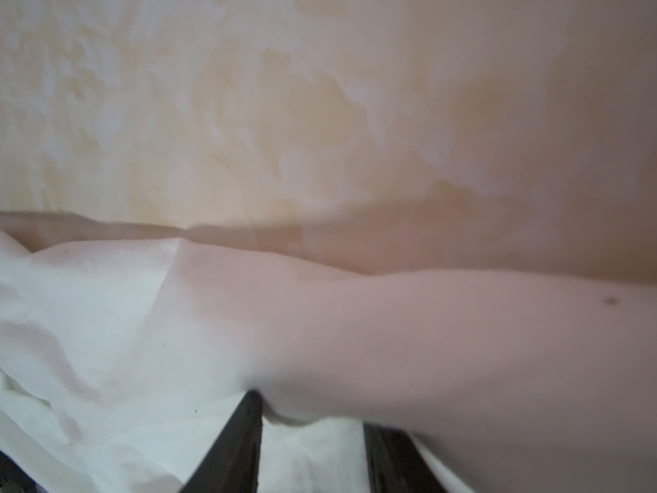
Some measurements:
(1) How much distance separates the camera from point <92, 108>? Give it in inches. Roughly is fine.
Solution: roughly 4 in
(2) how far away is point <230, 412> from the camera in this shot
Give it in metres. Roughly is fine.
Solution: roughly 0.11 m
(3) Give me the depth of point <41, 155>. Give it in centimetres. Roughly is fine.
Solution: roughly 12 cm
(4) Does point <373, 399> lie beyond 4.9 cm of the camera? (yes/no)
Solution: yes
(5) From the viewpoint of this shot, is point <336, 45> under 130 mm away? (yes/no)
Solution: yes
